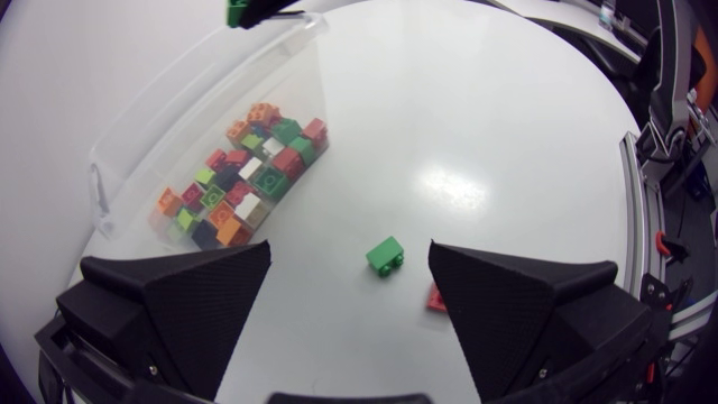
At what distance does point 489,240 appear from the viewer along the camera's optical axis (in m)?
0.243

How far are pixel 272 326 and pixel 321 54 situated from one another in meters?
0.522

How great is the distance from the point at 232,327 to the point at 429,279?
21.0 cm

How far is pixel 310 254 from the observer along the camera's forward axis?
271mm

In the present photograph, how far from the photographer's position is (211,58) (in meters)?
0.284

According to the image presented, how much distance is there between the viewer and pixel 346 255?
0.265 meters

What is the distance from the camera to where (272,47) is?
179mm

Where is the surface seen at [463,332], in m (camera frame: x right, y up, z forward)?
(0.041, -0.053, 0.072)

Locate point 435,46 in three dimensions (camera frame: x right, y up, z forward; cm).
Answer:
(18.9, 29.6, 47.2)

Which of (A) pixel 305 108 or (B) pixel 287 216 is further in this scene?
(B) pixel 287 216

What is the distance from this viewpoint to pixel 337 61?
485 millimetres

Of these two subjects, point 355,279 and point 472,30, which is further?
point 472,30

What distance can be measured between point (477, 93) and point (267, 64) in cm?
34.4

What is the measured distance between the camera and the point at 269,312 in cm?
24.0

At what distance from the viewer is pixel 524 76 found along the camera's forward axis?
384 mm

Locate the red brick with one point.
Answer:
(435, 297)

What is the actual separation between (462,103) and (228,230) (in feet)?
1.230

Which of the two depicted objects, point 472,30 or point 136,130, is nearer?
point 136,130
